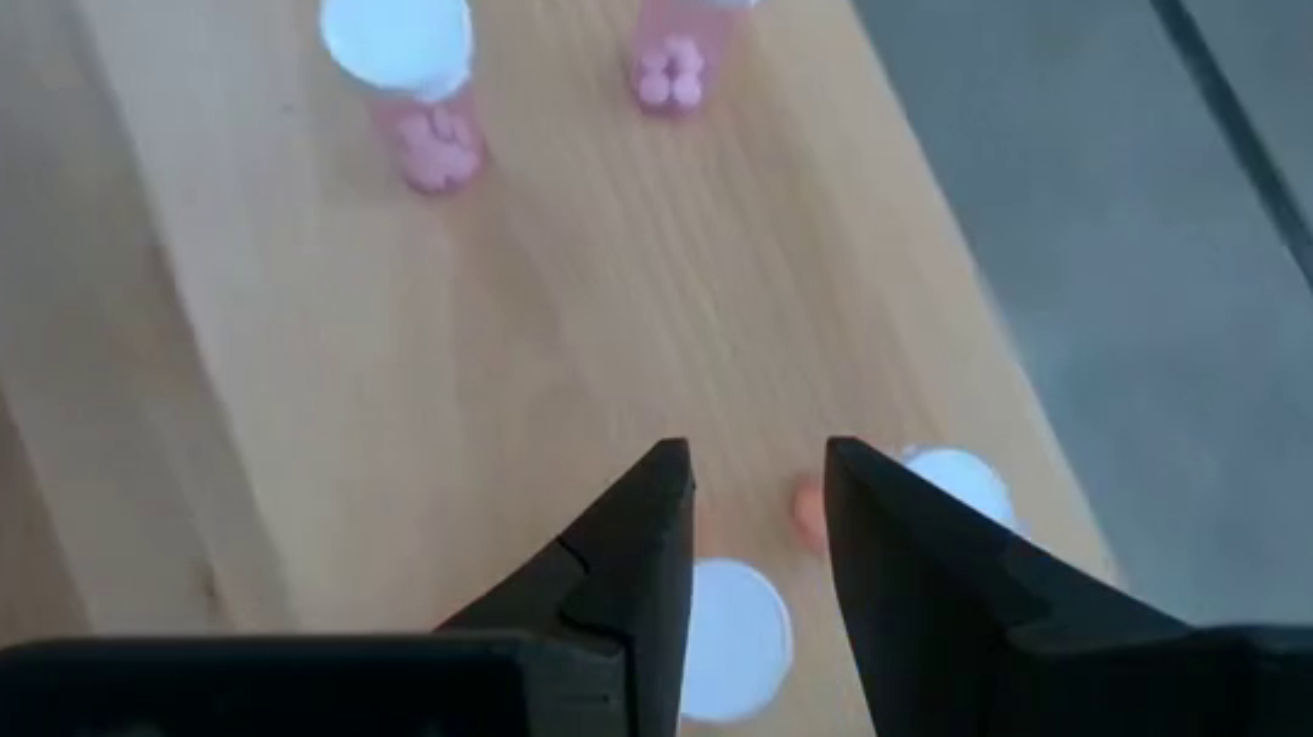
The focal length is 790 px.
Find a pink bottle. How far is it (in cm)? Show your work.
Position in the image: (392, 8)
Edge pixels: (371, 94), (471, 35)
Span in pixels = √((471 - 371)² + (94 - 35)²) = 116 px
True span ≈ 2.1 cm
Distance from the camera = focal length · true span / span in pixels = 790 · 2.1 / 116 = 14.3 cm
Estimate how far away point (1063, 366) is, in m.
1.34
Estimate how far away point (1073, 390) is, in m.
1.33
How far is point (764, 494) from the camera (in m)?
0.20
